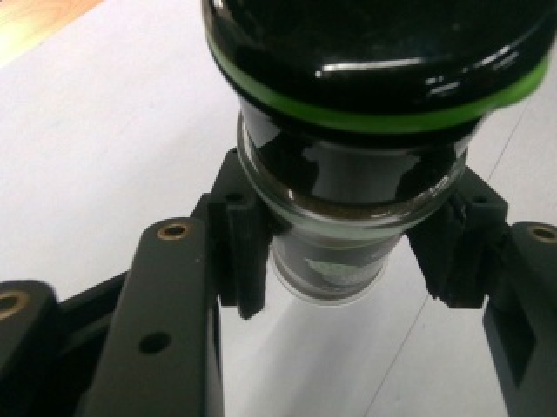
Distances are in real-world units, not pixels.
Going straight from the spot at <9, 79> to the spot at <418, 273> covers 27.4 centimetres.
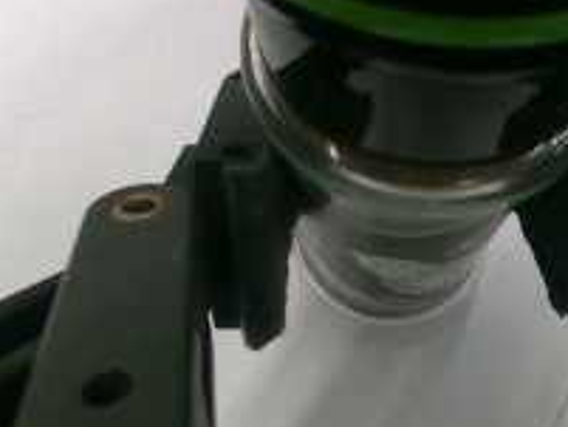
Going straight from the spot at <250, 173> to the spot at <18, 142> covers 10.9 centimetres.
